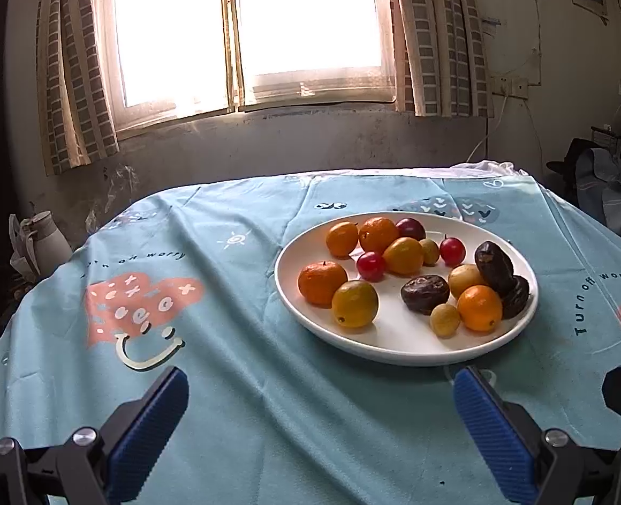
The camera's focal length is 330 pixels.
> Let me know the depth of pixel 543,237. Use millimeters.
358 millimeters
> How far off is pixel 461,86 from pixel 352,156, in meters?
0.458 meters
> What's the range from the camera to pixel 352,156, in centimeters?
113.5 centimeters
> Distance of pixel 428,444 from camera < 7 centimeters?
no
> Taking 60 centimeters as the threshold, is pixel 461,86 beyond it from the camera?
yes
